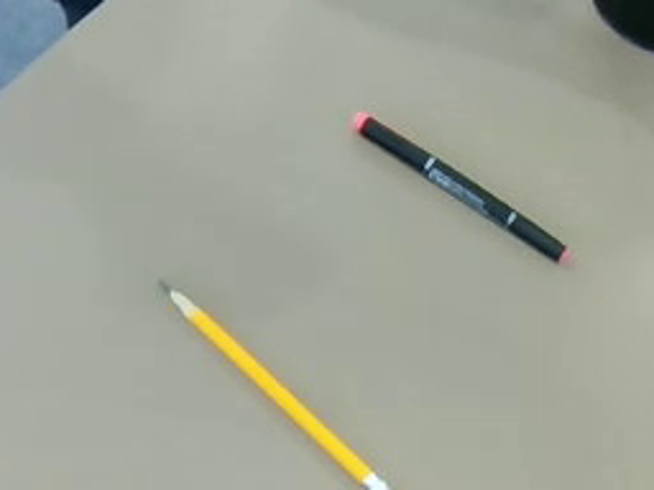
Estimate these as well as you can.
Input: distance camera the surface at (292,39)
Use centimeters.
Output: 53.7 centimeters.
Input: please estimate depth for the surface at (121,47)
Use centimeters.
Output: 52.9 centimeters.
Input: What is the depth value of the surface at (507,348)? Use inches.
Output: 18.2 inches.
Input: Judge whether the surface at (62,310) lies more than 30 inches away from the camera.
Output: No.
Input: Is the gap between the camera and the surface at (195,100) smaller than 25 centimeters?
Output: No.
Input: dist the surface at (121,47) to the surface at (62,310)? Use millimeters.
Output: 167 millimeters.
